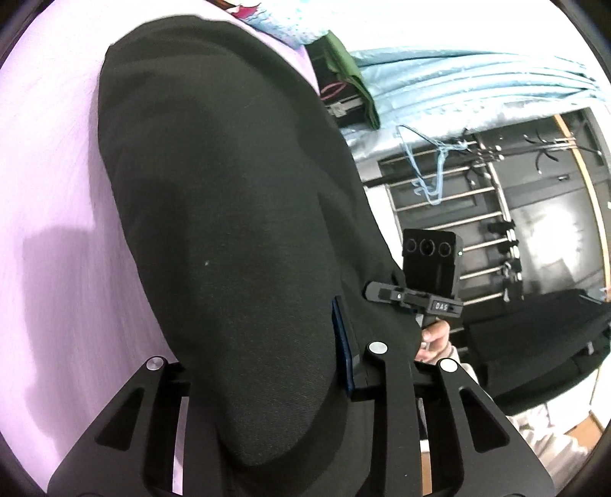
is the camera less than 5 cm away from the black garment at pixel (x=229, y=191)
no

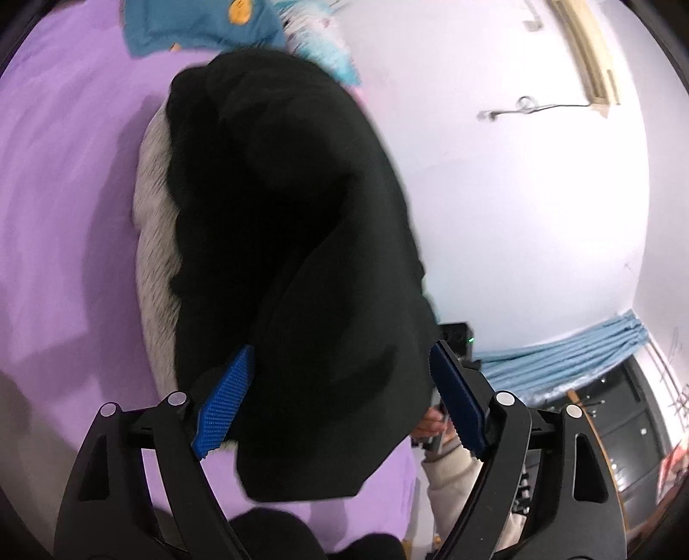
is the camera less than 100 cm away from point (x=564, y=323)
no

